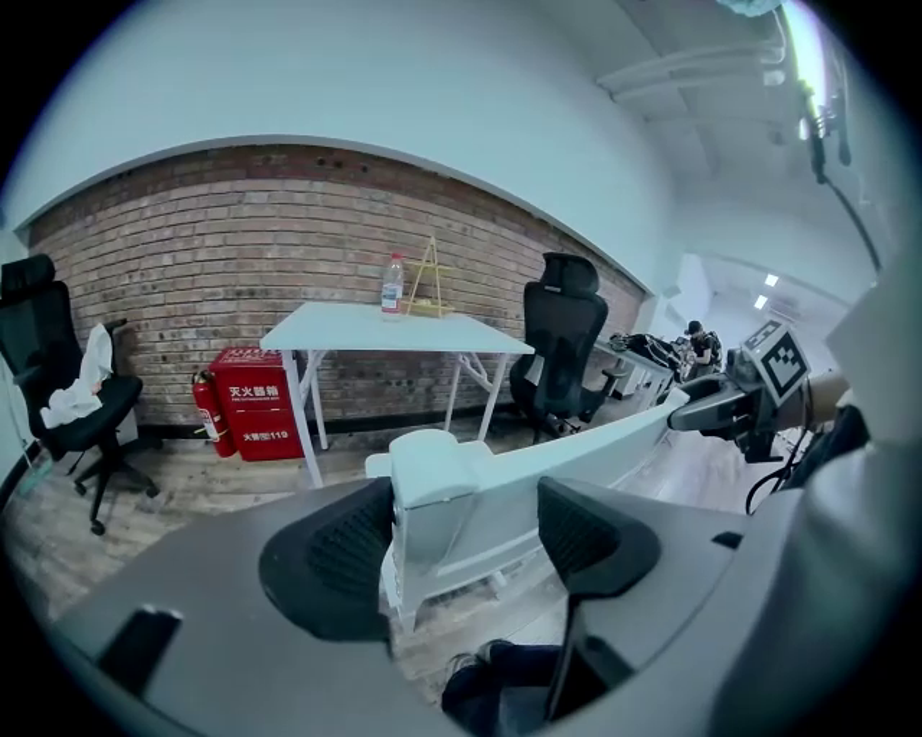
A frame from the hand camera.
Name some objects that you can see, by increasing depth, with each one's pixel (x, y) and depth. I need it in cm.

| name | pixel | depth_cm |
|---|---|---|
| clear plastic bottle | [392, 292] | 65.6 |
| black office chair | [565, 314] | 95.2 |

